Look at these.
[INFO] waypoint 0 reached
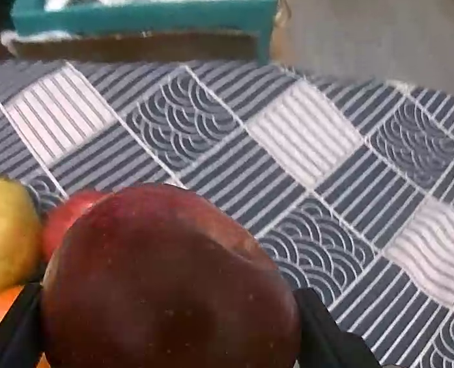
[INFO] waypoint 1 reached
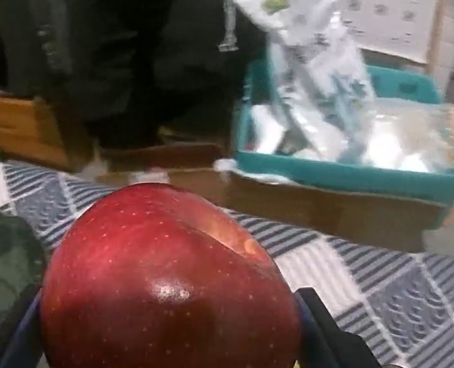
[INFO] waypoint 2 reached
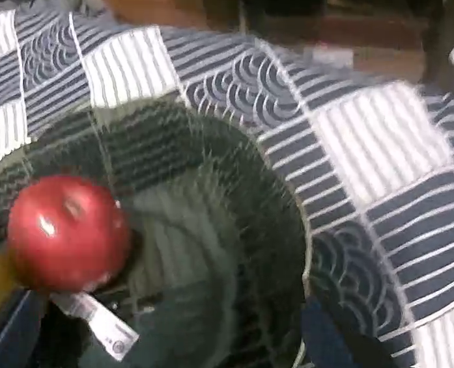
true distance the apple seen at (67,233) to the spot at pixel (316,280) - 14 cm
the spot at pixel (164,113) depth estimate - 29 cm
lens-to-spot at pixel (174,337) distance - 22 cm
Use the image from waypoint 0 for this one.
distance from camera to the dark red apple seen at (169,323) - 7 cm
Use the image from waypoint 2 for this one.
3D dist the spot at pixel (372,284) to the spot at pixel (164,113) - 18 cm
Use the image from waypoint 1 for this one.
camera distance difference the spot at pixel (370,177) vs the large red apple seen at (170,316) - 46 cm
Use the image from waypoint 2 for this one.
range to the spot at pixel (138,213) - 27 cm
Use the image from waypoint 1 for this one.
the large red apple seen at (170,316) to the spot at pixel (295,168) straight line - 48 cm
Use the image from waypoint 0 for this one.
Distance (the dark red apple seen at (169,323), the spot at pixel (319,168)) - 26 cm
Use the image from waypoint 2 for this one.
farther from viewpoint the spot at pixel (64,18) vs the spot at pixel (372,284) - the spot at pixel (64,18)
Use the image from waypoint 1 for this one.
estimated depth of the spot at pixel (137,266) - 8 cm
